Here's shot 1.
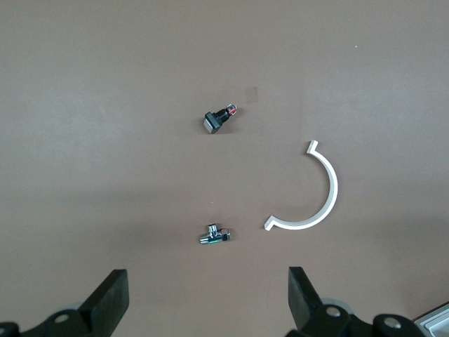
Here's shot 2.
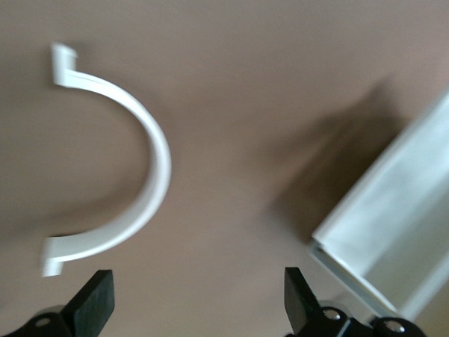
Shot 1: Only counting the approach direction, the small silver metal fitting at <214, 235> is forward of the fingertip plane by thirty-seven centimetres.
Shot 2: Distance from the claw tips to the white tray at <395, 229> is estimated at thirty-nine centimetres.
